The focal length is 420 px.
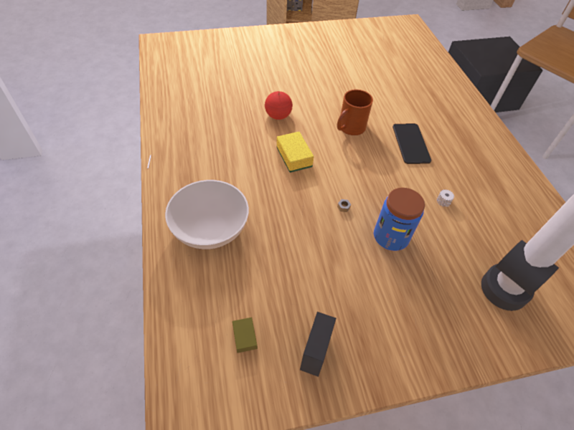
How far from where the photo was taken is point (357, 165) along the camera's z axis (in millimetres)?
1033

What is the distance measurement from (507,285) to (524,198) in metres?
0.31

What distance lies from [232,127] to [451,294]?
66.4 cm

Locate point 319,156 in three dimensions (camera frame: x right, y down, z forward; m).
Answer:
(0.082, -0.146, 1.047)

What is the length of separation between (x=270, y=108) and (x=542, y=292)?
0.74 m

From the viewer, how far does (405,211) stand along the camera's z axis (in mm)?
794

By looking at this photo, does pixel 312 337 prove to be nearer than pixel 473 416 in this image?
Yes

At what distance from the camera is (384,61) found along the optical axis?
1.31 m

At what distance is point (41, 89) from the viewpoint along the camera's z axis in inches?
97.22

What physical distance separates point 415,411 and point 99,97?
7.531ft

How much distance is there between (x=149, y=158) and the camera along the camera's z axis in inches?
39.91

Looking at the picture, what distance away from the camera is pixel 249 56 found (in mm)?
1298

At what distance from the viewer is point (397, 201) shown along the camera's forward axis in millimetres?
808

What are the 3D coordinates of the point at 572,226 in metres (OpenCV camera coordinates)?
(0.462, 0.019, 0.678)

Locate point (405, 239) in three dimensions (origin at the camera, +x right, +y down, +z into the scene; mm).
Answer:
(240, 49, 849)

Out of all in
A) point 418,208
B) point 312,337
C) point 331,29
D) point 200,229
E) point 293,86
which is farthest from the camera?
point 331,29

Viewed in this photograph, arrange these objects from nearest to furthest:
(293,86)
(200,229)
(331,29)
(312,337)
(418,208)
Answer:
(312,337) → (418,208) → (200,229) → (293,86) → (331,29)

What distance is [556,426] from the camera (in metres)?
1.48

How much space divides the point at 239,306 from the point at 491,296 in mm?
486

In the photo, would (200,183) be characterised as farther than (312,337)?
Yes

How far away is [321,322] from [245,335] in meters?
0.14

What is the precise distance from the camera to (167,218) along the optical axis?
2.757 feet
